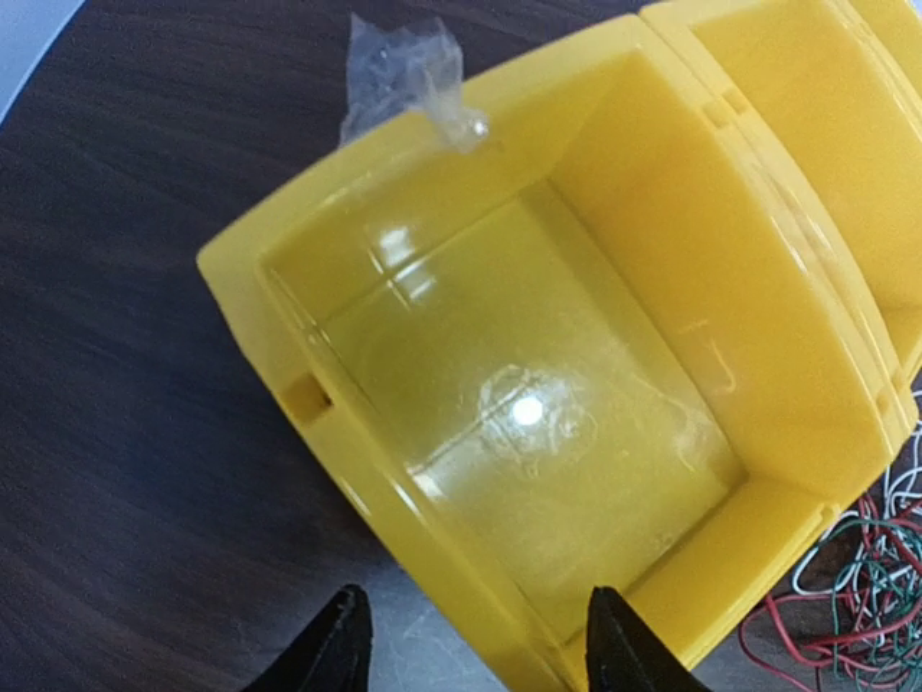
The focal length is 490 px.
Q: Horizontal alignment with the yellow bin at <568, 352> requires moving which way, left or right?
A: right
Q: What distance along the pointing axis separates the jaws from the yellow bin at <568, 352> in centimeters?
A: 9.0
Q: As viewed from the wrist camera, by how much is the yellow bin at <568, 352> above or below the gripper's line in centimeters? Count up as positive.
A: +2.1
